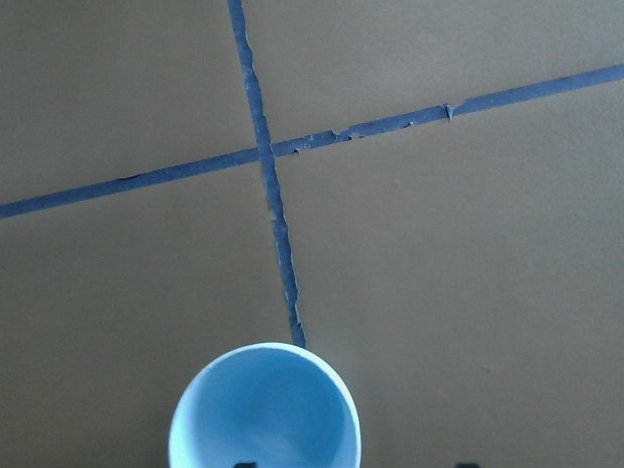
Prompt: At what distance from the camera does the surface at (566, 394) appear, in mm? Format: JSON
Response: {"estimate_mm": 271}

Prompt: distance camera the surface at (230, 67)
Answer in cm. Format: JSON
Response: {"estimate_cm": 33.0}

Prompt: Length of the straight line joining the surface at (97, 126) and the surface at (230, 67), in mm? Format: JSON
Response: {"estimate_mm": 104}

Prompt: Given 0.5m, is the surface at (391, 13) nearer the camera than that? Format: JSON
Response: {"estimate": true}

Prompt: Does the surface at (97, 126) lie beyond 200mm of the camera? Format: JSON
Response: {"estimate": true}

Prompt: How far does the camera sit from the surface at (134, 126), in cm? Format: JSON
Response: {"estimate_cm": 32.9}

